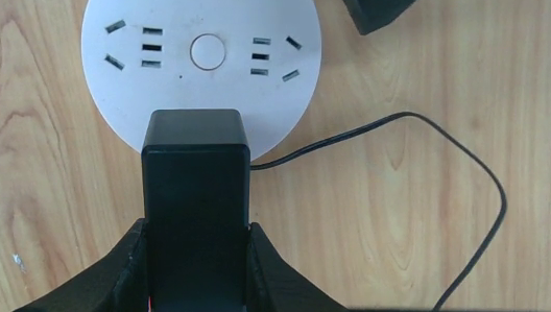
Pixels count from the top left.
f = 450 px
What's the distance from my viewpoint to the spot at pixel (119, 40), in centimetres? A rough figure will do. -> 17 centimetres.
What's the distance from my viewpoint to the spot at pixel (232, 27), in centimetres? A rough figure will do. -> 18 centimetres.
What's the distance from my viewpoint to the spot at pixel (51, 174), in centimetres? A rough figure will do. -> 20 centimetres.
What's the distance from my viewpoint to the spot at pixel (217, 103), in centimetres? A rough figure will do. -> 18 centimetres.
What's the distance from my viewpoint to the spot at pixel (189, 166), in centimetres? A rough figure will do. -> 11 centimetres.
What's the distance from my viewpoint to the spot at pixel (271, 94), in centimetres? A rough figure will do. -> 19 centimetres.
